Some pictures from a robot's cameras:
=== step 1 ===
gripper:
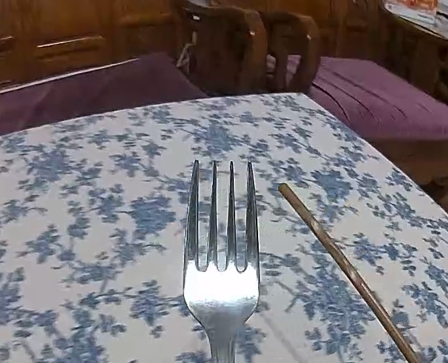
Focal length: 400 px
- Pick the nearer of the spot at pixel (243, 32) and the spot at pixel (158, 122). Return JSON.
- {"result": "spot at pixel (158, 122)"}
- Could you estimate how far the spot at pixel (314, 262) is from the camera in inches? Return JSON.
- {"result_in": 15.1}
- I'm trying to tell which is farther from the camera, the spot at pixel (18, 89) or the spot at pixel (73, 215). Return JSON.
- {"result": "spot at pixel (18, 89)"}
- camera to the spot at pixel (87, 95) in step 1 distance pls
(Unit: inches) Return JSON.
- {"result_in": 38.8}
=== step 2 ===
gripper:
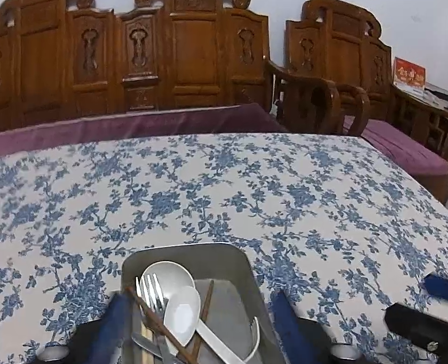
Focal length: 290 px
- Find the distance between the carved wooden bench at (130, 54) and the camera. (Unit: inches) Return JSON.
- {"result_in": 45.2}
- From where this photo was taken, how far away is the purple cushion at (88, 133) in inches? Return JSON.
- {"result_in": 38.2}
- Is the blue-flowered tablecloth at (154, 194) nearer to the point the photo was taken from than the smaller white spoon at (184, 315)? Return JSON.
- {"result": false}
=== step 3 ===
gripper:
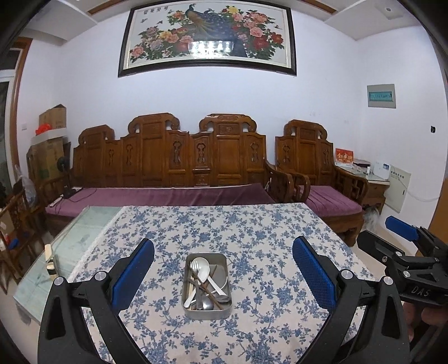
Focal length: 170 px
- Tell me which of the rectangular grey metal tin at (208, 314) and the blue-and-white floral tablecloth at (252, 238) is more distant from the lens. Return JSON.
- {"result": "blue-and-white floral tablecloth"}
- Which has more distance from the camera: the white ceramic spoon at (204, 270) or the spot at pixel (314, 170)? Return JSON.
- {"result": "spot at pixel (314, 170)"}
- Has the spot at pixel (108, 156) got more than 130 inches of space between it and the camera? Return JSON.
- {"result": false}
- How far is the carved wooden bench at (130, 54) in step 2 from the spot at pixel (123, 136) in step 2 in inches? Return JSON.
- {"result_in": 18.4}
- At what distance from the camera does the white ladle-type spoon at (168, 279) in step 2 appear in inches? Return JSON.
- {"result_in": 10.8}
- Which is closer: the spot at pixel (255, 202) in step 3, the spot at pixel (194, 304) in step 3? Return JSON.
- {"result": "spot at pixel (194, 304) in step 3"}
